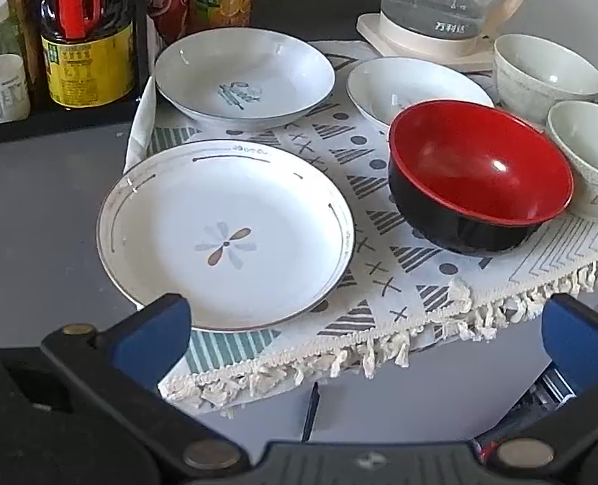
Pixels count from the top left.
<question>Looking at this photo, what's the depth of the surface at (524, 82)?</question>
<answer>about 57.0 cm</answer>
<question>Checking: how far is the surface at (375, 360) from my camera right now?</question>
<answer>about 42.4 cm</answer>
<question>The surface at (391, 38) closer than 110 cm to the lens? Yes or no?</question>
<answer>yes</answer>
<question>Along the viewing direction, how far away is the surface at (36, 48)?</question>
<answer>about 50.3 cm</answer>
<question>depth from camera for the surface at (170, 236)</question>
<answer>about 44.1 cm</answer>
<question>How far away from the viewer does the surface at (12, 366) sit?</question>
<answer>about 8.7 cm</answer>
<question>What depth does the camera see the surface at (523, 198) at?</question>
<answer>about 46.7 cm</answer>
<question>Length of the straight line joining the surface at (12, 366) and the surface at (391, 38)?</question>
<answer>about 69.5 cm</answer>
